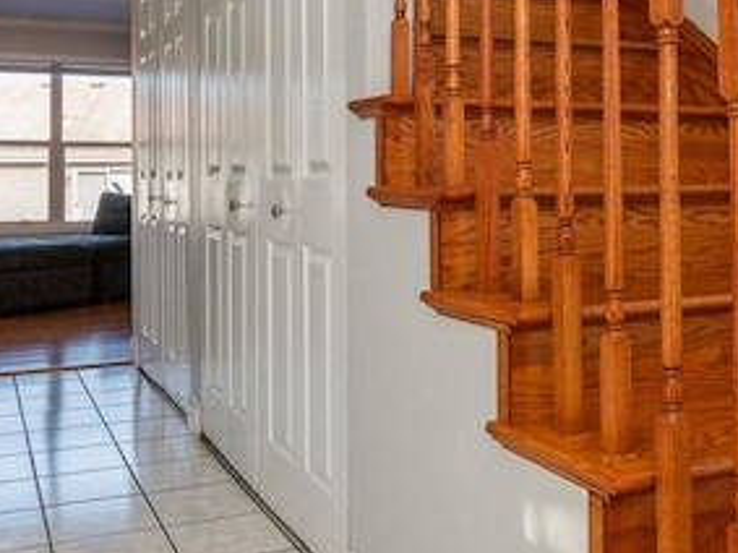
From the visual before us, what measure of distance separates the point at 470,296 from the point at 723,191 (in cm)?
68

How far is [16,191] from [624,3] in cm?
669

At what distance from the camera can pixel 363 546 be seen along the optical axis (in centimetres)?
215

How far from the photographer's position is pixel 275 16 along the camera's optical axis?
2.61 meters

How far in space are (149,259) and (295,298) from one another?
2.17 m

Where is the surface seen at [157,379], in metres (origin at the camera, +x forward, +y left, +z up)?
(4.42, 1.02, -0.49)

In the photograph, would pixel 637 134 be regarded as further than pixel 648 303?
Yes

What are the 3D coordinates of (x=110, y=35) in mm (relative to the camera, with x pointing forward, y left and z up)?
(7813, 2268, 2131)

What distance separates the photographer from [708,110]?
85.3 inches

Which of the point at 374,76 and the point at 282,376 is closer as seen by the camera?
the point at 374,76

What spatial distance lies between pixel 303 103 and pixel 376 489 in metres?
1.04

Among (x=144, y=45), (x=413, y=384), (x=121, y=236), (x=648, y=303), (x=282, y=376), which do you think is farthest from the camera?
(x=121, y=236)

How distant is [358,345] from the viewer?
213 centimetres

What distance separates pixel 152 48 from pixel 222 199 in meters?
1.54

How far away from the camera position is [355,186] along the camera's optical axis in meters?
2.10

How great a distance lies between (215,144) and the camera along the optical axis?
10.7ft

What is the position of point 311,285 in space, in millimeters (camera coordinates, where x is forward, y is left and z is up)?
(2420, 153, -21)

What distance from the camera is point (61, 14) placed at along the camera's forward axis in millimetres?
7084

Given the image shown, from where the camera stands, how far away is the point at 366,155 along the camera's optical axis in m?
2.04

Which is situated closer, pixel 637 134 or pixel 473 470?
pixel 473 470

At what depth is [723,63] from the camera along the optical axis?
1.03 m

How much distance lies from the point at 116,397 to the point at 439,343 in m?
2.91

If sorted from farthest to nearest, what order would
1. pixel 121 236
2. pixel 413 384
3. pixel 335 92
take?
pixel 121 236 → pixel 335 92 → pixel 413 384
